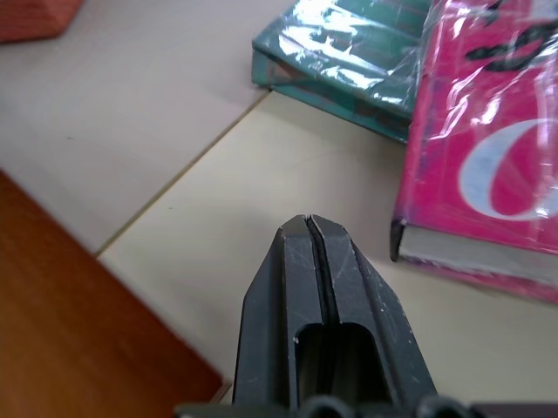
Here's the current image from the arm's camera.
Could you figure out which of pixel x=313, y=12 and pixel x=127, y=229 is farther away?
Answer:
pixel x=313, y=12
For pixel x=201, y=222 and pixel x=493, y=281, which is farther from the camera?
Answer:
pixel x=201, y=222
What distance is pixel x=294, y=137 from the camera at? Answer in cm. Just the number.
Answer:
16.9
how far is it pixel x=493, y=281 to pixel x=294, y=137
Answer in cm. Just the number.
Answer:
10.4
